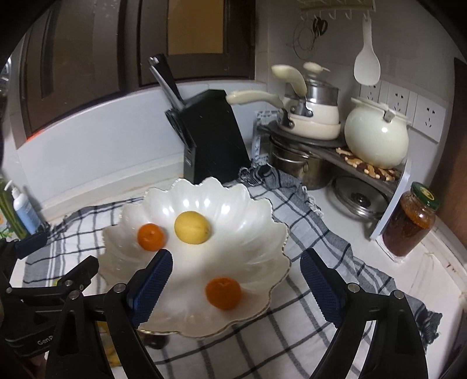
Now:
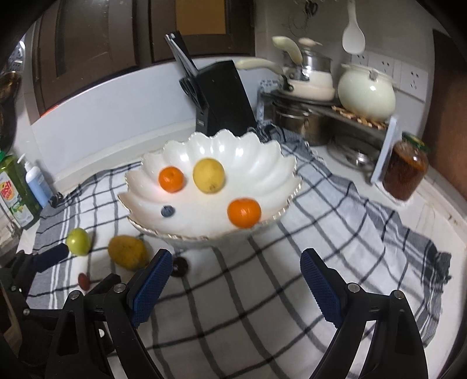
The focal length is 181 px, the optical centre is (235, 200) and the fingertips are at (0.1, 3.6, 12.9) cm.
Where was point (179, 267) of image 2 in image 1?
[157, 342]
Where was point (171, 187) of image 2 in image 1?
[150, 246]
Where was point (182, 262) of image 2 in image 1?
[160, 338]
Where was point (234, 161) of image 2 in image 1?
[220, 217]
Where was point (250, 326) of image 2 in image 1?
out of view
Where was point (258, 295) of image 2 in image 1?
[233, 374]
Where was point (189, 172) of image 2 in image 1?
[171, 226]
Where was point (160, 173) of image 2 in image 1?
[139, 230]
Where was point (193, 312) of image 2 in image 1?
out of view
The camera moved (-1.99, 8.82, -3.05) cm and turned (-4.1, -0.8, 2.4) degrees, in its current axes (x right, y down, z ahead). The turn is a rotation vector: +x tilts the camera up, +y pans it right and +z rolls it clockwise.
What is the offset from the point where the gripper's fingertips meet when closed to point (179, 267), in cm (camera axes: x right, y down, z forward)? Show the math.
Match in image 1: (157, 342)
Lens distortion: too large to triangulate
Estimated depth ≈ 20.0 cm
Right of the camera ≈ -6.9 cm
Down from the camera ≈ 8.1 cm
Offset = (right, down, depth) - fingertips = (-6.9, 8.1, 20.0) - (0.1, 3.6, 12.9) = (-7.0, 4.5, 7.1) cm
Between the fingers? no
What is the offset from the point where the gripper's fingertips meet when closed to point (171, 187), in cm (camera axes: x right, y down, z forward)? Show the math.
Match in image 1: (150, 246)
Lens distortion: too large to triangulate
Estimated depth ≈ 30.6 cm
Right of the camera ≈ -11.5 cm
Down from the camera ≈ -2.3 cm
Offset = (right, down, depth) - fingertips = (-11.5, -2.3, 30.6) - (0.1, 3.6, 12.9) = (-11.6, -5.9, 17.7) cm
Between the fingers? no
